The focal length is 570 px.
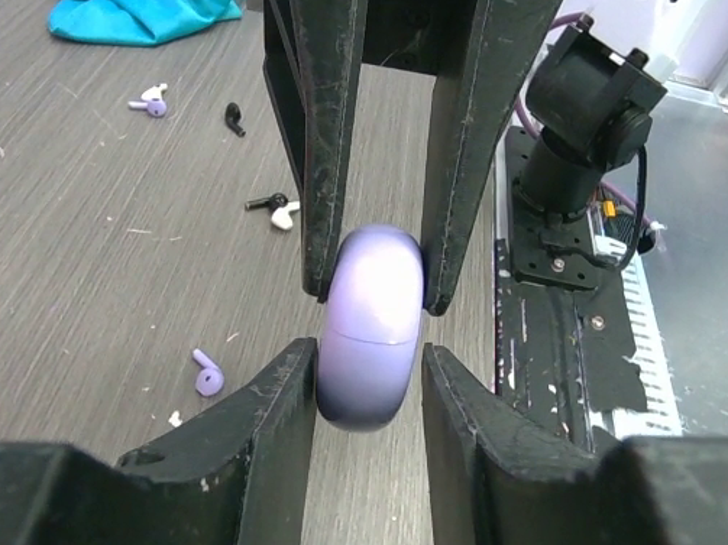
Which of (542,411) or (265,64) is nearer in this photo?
(265,64)

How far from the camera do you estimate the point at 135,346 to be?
351 millimetres

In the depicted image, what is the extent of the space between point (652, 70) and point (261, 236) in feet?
0.96

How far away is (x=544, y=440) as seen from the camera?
0.269 feet

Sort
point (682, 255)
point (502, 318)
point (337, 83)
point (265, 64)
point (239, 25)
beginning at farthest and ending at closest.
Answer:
point (239, 25) → point (682, 255) → point (502, 318) → point (265, 64) → point (337, 83)

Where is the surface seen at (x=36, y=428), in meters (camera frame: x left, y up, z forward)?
(0.179, -0.086, 0.309)

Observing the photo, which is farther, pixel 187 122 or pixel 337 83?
pixel 187 122

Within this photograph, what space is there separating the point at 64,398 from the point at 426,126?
39.3cm

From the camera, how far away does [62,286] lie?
370 mm

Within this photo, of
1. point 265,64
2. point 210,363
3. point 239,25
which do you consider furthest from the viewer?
point 239,25

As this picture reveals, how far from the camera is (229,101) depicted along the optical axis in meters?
0.53

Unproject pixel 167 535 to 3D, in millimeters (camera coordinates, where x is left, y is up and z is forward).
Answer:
(17, -23, 49)

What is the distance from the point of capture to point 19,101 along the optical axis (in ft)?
1.57

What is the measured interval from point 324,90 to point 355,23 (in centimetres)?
1.4

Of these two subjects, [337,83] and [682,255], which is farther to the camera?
[682,255]

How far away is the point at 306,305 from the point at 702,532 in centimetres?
36.6

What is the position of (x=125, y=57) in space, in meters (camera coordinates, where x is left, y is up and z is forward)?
(0.228, 0.205, 0.547)

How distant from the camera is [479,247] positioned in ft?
1.50

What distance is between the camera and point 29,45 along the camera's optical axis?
1.750 ft

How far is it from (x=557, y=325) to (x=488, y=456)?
0.37 m

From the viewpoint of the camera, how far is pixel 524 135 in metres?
0.55

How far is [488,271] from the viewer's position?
1.454 feet

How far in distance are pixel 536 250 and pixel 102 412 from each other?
33.2cm
